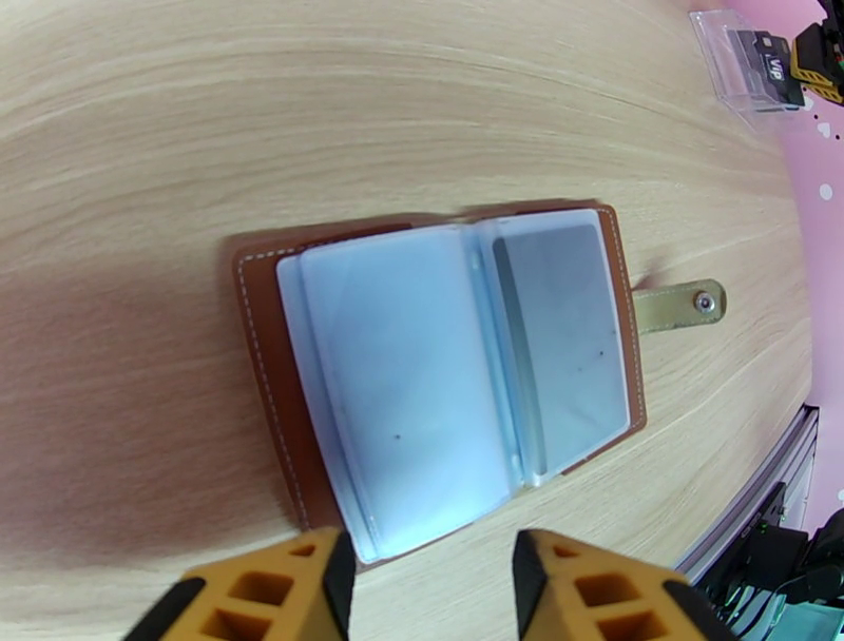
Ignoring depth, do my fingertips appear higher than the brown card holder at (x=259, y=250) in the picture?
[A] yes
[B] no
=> B
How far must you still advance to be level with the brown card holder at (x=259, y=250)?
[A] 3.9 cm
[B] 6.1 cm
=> B
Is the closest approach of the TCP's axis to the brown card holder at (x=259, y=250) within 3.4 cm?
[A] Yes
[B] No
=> B
